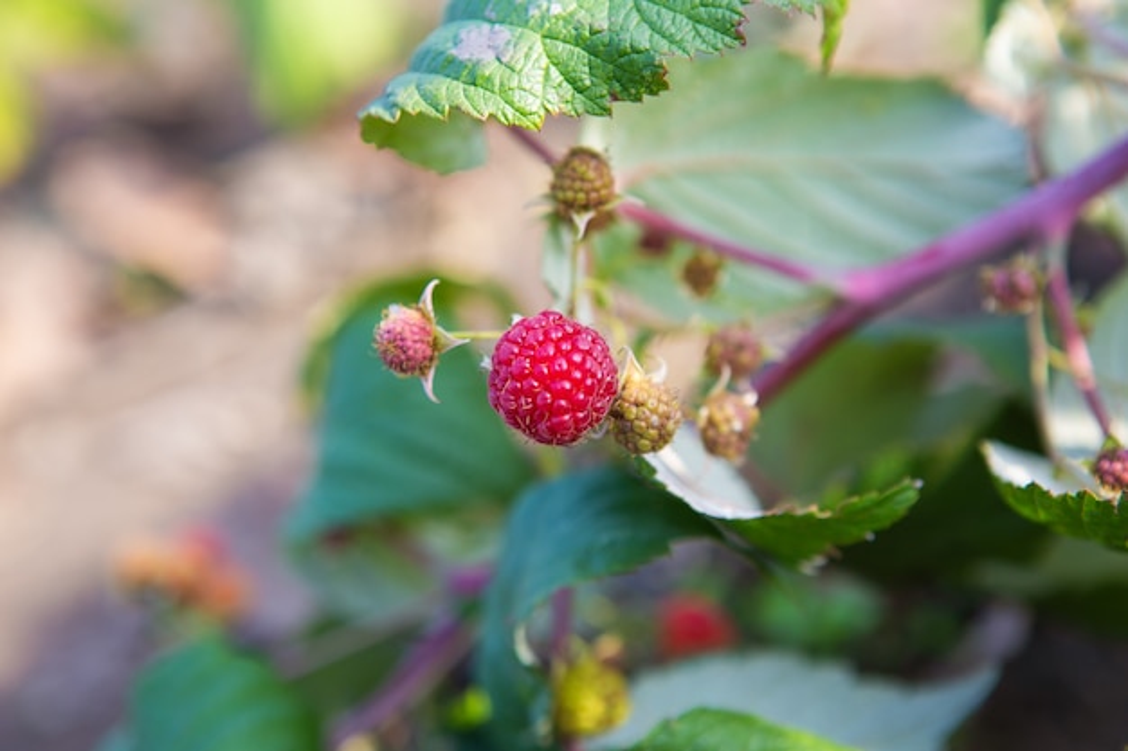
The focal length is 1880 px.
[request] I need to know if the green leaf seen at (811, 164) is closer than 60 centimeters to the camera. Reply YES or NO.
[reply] YES
